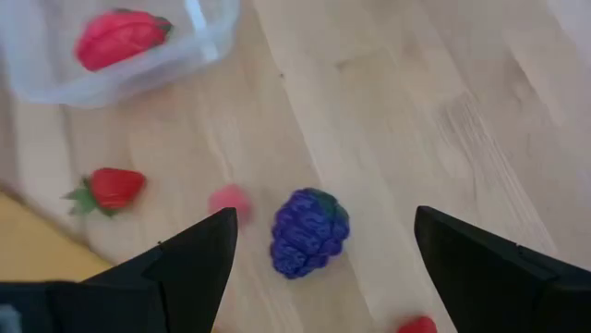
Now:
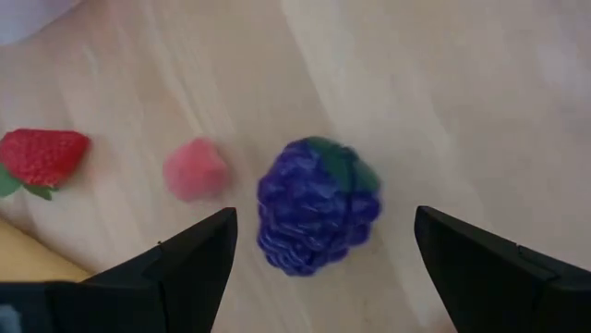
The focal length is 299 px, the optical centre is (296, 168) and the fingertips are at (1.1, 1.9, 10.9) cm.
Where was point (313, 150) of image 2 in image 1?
[311, 195]
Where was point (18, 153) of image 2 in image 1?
[103, 183]
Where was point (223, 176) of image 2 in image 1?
[247, 209]
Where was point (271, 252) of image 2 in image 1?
[278, 259]
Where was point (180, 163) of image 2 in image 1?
[219, 198]
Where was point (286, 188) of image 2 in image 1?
[294, 216]
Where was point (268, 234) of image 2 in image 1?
[280, 245]
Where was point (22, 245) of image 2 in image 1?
[81, 252]
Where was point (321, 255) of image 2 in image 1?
[314, 257]
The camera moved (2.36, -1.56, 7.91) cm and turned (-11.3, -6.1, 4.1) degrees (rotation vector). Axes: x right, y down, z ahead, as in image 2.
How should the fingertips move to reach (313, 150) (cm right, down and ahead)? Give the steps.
Same point in image 1: (311, 195)
Lens distortion: small
Corrected for the turn = (311, 195) rotated by (11.3, 6.1, -4.1) degrees = (343, 133)
Shift in x = 343 - 313 = 30 px
Pixels from centre = 343 - 296 = 47 px
Depth = (focal length × move right - pixels from centre × move ahead) / shift = (299 × 2.36 - 47 × 7.91) / 30 = (705.64 - 371.77) / 30 = 333.87 / 30 = 11.1 cm
Right of the camera = (x - centre x) × depth / focal length = (313 - 296) × 11.1 / 299 = 0.6 cm
Down from the camera = (y - centre y) × depth / focal length = (150 - 168) × 11.1 / 299 = -0.7 cm
From the fingertips = (right, down, depth) - fingertips = (0.6, -0.7, 11.1) - (1.1, 1.9, 10.9) = (-0.5, -2.6, 0.2) cm
Is that point where the fingertips would close? no
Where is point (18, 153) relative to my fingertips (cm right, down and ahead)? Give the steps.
Same point in image 1: (103, 183)
Lens distortion: small
Corrected for the turn = (103, 183) rotated by (11.3, 6.1, -4.1) degrees = (144, 137)
Shift in x = 144 - 18 = 126 px
Pixels from centre = 144 - 296 = -152 px
Depth = (focal length × move right - pixels from centre × move ahead) / shift = (299 × 2.36 - (-152) × 7.91) / 126 = (705.64 - (-1202.32)) / 126 = 1907.96 / 126 = 15.1 cm
Right of the camera ≈ -14.2 cm
Down from the camera ≈ -0.8 cm
From the fingertips = (right, down, depth) - fingertips = (-14.2, -0.8, 15.1) - (1.1, 1.9, 10.9) = (-15.3, -2.7, 4.2) cm
Is that point where the fingertips would close? no
